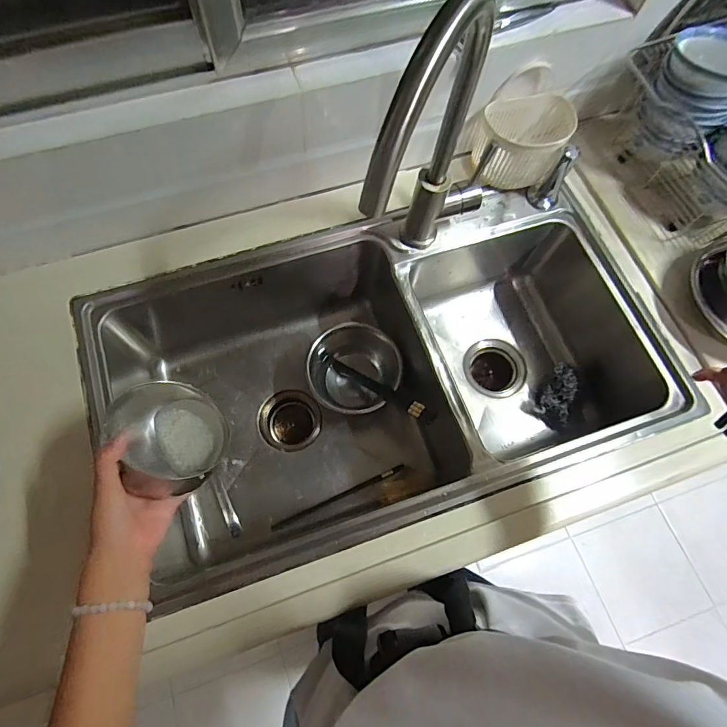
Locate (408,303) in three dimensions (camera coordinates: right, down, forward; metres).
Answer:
(0.065, -0.088, 0.637)

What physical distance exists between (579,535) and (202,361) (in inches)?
50.09

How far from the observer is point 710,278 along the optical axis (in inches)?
24.53

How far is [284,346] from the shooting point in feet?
2.55

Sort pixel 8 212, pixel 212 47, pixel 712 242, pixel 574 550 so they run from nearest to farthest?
pixel 212 47
pixel 8 212
pixel 712 242
pixel 574 550

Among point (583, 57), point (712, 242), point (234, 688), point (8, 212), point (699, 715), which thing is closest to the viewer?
point (699, 715)

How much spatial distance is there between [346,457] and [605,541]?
3.577 ft

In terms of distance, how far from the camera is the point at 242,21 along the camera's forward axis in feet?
1.53

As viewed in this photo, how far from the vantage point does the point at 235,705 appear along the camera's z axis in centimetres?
113.2

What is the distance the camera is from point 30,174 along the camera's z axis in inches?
20.97

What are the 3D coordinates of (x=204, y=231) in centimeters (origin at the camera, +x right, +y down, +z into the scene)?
(-23.8, -19.6, 63.3)

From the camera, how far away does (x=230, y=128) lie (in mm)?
520

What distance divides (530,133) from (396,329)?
1.209ft

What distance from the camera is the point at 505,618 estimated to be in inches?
15.46

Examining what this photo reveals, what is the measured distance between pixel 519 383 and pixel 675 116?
1.407 ft

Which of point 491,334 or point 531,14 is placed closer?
point 531,14

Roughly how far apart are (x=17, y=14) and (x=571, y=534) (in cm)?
181.4

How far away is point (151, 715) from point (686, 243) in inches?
60.81

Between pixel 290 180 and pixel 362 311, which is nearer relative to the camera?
pixel 290 180

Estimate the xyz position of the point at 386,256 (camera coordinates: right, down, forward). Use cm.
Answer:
(3.3, -16.0, 65.1)

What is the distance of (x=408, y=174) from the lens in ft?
2.14

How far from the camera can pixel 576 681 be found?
0.723 feet

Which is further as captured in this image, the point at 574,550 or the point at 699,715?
the point at 574,550
